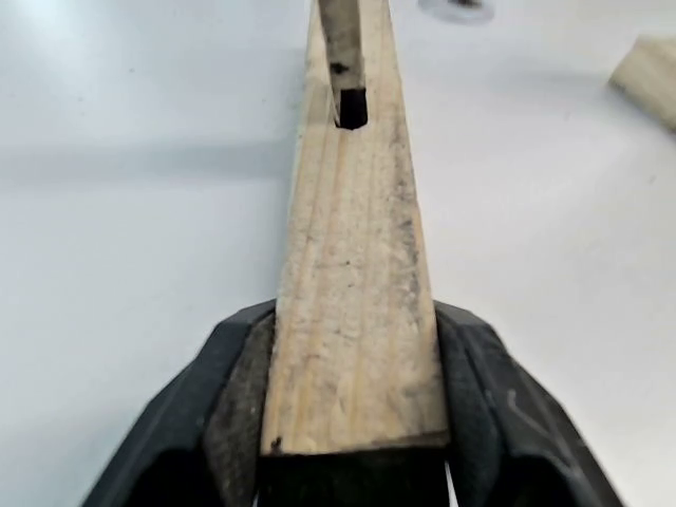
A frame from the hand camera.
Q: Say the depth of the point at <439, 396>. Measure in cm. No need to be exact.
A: 7 cm
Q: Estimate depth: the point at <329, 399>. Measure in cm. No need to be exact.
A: 7 cm
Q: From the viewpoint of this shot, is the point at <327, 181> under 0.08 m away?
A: nope
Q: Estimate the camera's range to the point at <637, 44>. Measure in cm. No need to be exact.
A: 19 cm
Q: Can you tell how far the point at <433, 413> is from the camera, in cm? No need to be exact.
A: 7 cm
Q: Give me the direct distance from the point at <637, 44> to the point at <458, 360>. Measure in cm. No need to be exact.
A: 25 cm
